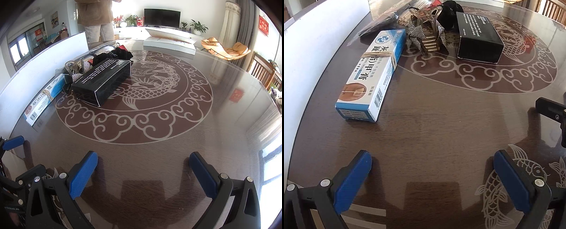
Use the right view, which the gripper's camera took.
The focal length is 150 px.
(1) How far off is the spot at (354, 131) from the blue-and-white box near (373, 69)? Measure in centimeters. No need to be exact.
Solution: roughly 7 cm
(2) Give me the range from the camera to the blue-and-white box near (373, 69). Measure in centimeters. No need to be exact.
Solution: roughly 14 cm
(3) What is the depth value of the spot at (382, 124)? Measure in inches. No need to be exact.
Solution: roughly 5 in
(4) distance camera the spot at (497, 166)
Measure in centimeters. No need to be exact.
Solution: roughly 10 cm
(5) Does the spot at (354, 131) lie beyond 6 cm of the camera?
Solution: yes
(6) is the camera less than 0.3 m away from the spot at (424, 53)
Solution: yes
